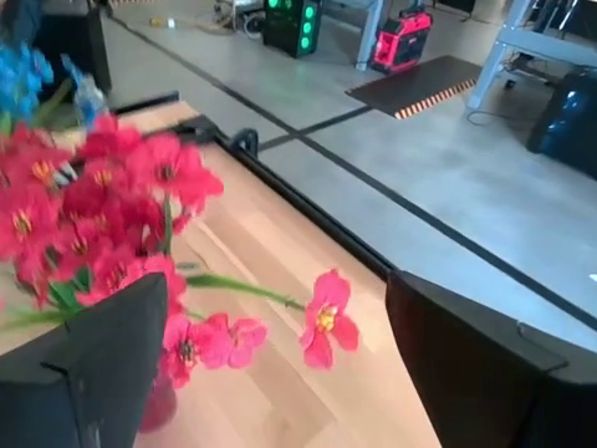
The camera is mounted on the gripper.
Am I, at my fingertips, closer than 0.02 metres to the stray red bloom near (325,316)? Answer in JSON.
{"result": false}
